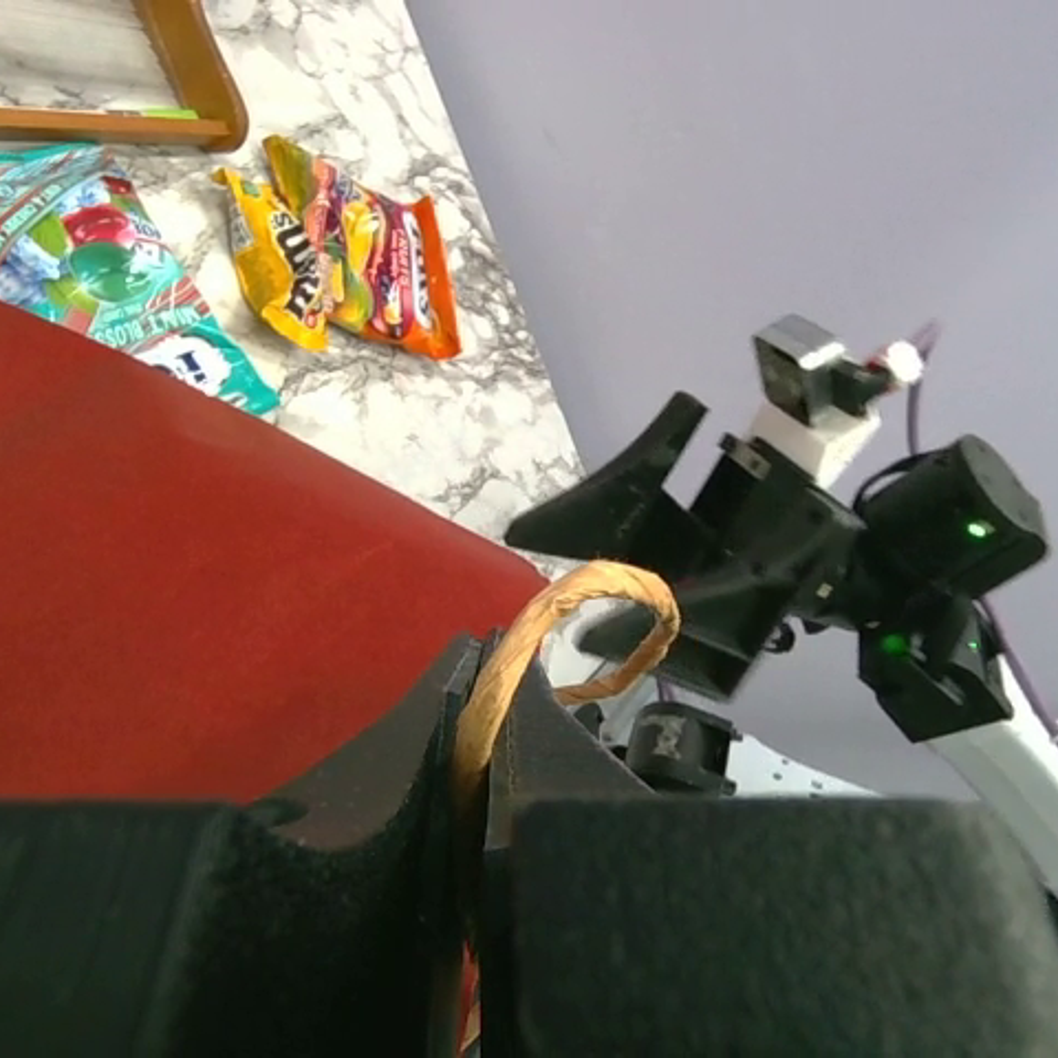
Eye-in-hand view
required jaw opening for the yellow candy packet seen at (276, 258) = 5 cm.
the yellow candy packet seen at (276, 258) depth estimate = 54 cm.
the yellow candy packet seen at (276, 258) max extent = 11 cm.
